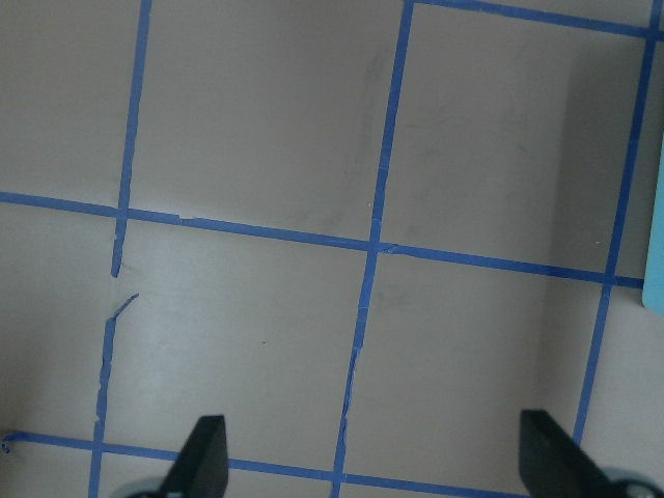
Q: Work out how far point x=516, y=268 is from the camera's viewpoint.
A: around 47.8 centimetres
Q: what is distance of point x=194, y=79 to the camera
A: around 45.8 centimetres
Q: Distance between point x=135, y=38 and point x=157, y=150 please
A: around 10.7 centimetres
